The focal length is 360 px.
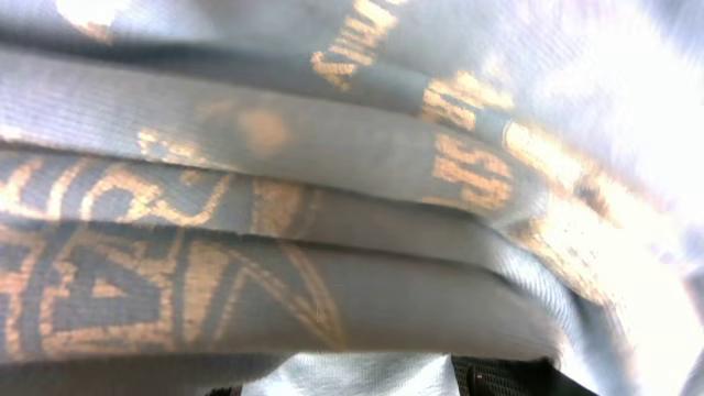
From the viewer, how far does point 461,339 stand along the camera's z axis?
0.080 m

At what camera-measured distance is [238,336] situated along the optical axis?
0.077m

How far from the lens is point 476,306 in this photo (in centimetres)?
8.2

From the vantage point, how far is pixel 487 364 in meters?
0.073

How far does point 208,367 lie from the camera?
7.2 cm

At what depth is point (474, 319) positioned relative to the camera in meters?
0.081
